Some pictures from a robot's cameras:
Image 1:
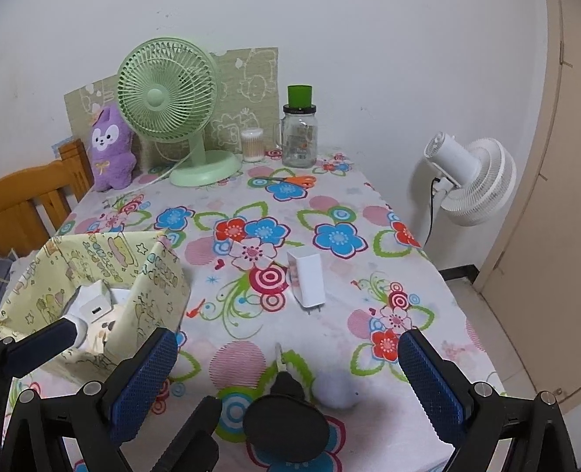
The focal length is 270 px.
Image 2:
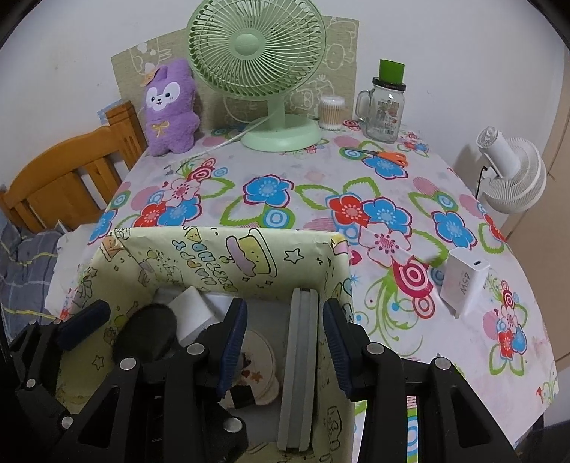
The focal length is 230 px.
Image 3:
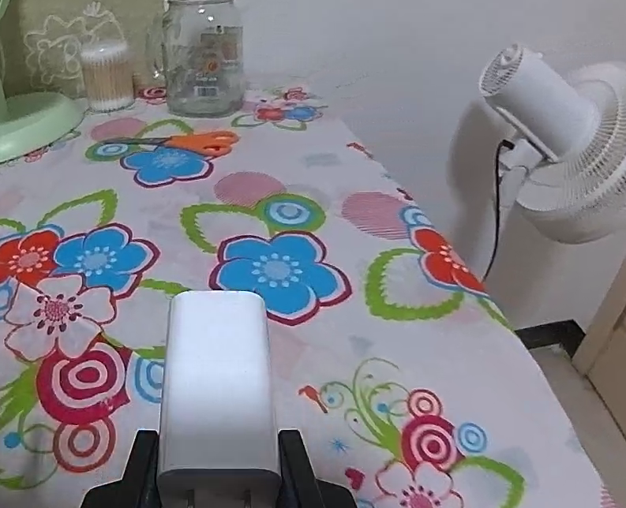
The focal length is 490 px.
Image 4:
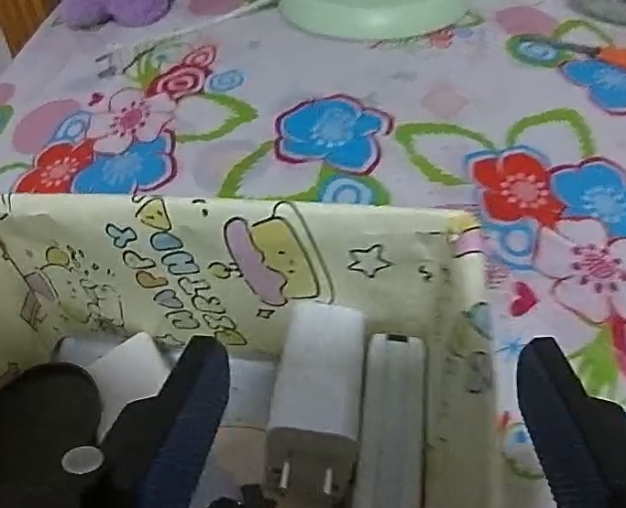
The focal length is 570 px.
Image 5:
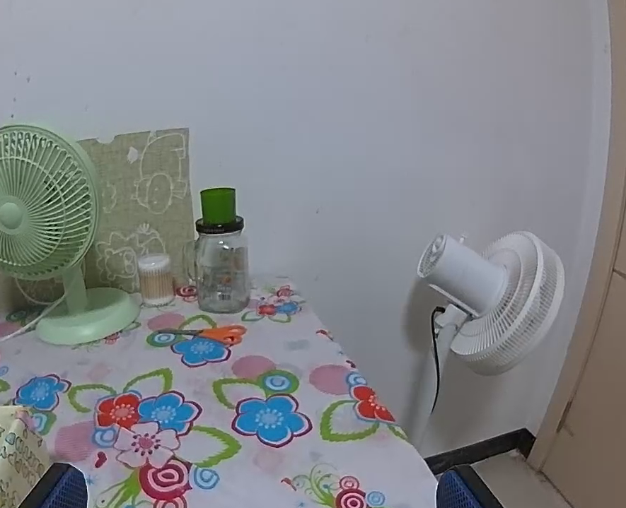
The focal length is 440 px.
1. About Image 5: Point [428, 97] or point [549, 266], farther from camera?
Point [428, 97] is more distant.
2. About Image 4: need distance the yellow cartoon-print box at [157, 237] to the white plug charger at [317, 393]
I get 72 mm.
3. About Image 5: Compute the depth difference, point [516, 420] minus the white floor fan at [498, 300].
Roughly 494 mm farther from the camera.
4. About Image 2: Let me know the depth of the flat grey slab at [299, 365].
Estimated at 133 mm.
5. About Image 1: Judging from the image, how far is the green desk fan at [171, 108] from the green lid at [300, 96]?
Roughly 261 mm in a straight line.
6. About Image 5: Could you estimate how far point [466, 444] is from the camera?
About 1203 mm from the camera.
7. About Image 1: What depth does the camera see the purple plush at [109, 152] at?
Looks like 521 mm.
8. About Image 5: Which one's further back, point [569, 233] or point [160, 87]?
Point [569, 233], it's more distant.
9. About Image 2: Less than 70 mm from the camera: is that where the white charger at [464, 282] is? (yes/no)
no
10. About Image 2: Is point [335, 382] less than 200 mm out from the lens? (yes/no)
yes
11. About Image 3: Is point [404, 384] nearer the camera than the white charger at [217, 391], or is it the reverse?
Looks like the white charger at [217, 391].
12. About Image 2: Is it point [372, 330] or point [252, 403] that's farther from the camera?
Point [372, 330].
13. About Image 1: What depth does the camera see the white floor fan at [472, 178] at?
The depth is 613 mm.
